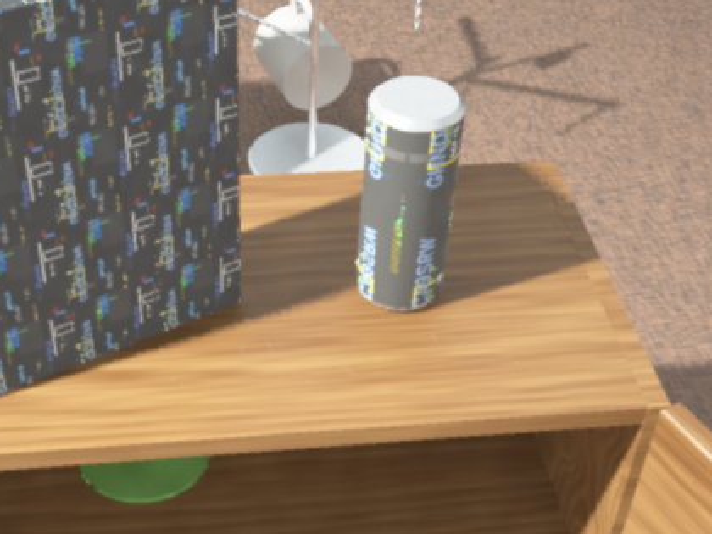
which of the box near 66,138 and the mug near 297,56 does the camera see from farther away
The mug

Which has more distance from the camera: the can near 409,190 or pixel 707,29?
Pixel 707,29

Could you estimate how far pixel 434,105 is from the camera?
66.1 centimeters

